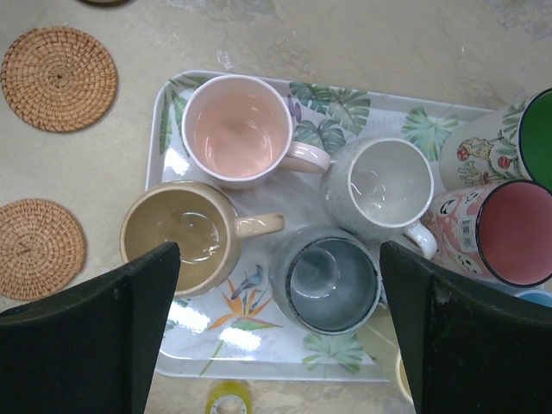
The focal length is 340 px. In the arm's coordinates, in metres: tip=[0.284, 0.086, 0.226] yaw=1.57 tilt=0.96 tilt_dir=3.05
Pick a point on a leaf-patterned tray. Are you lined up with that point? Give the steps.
Leaf-patterned tray: pixel (228, 332)
Going straight down, the gripper lands at: (254, 239)
Gap right in the image ≈ -0.026 m
Gap up in the image ≈ -0.097 m
Image right, in the arm's axes = (cos(yaw), sin(yaw)) = (cos(1.57), sin(1.57)) = (0.001, 1.000)
Image up, in the arm's axes = (-sin(yaw), cos(yaw)) = (-1.000, 0.001)
Move = gap right * image right + gap up * image up = -0.026 * (0.001, 1.000) + (-0.097) * (-1.000, 0.001) = (0.097, -0.026) m
New position = tip + move = (0.284, 0.086) + (0.097, -0.026) = (0.381, 0.060) m
Length of the move = sqrt(0.097^2 + (-0.026)^2) = 0.100 m
Lined up (within 0.02 m)? 0.100 >= 0.02, so no
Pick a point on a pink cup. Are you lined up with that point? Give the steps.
Pink cup: pixel (492, 230)
Going straight down, the gripper lands at: (254, 239)
Gap right in the image ≈ 0.238 m
Gap up in the image ≈ 0.008 m
Image right, in the arm's axes = (cos(yaw), sin(yaw)) = (cos(1.57), sin(1.57)) = (0.001, 1.000)
Image up, in the arm's axes = (-sin(yaw), cos(yaw)) = (-1.000, 0.001)
Move = gap right * image right + gap up * image up = 0.238 * (0.001, 1.000) + 0.008 * (-1.000, 0.001) = (-0.008, 0.238) m
New position = tip + move = (0.284, 0.086) + (-0.008, 0.238) = (0.276, 0.324) m
Length of the move = sqrt((-0.008)^2 + 0.238^2) = 0.238 m
Lined up (within 0.02 m)? 0.238 >= 0.02, so no
